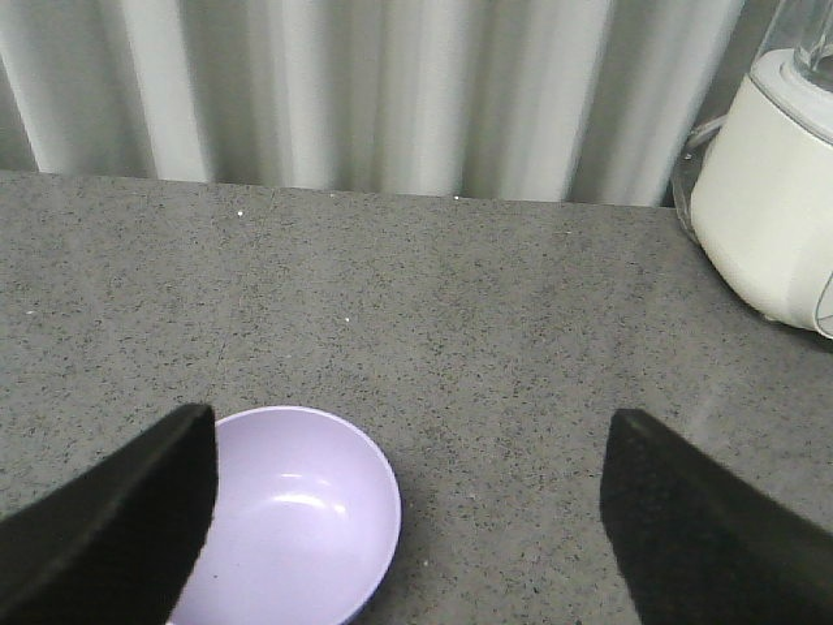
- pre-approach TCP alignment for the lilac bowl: 2.4 inches to the left, 7.7 inches down.
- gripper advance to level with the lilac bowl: 7.6 inches.
